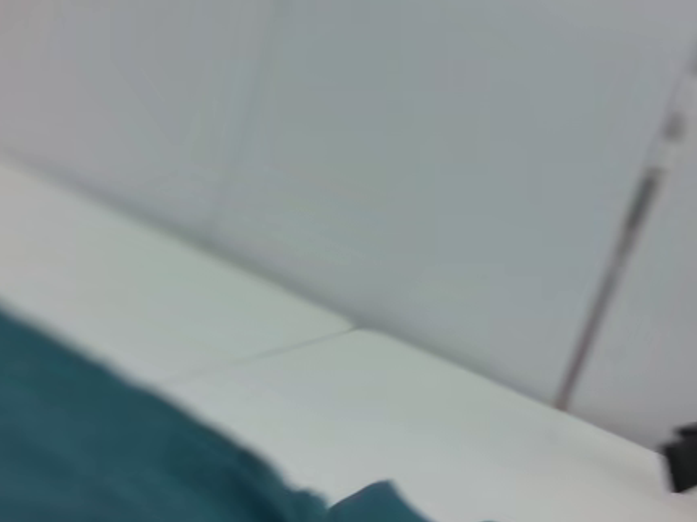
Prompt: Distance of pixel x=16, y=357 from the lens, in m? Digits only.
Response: 0.592

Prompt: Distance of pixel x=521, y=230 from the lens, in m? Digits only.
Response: 0.853

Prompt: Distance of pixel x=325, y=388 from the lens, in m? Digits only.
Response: 0.722

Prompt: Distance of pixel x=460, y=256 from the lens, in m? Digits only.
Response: 0.880

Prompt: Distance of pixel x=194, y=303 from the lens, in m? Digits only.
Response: 0.820

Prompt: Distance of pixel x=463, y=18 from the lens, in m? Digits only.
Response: 0.858

